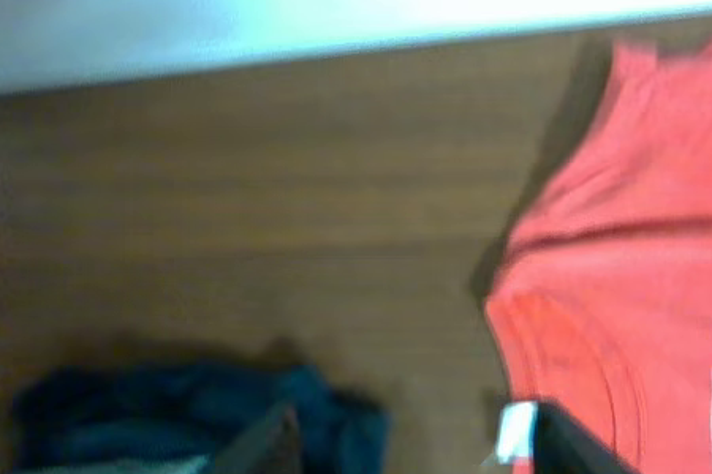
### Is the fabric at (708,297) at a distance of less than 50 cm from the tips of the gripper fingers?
yes

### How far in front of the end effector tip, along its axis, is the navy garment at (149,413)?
roughly 18.0 cm

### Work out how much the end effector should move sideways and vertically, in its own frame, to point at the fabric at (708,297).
18.9 cm to the right; 10.5 cm down

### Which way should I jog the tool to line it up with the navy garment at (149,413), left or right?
left

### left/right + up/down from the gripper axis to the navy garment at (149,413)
17.5 cm to the left; 17.2 cm down

